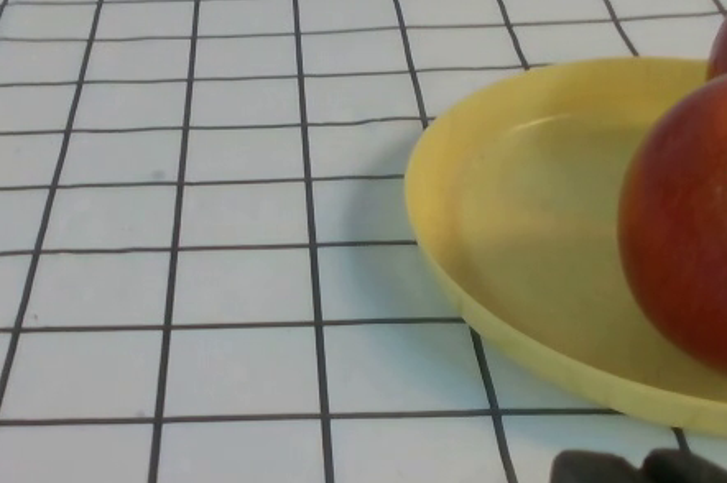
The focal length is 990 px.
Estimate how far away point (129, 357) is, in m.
0.301
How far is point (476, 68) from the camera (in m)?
0.421
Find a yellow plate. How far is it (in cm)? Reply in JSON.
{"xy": [515, 174], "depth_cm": 35.6}
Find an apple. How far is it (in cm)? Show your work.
Location: (698, 196)
Endpoints: (696, 89), (696, 357)
Span in the image = 357 - 89 = 268 px
Physical span ~ 7.0 cm
Depth = focal length * physical span / span in the image = 990 * 7.0 / 268 = 25.9 cm
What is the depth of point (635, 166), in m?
0.270
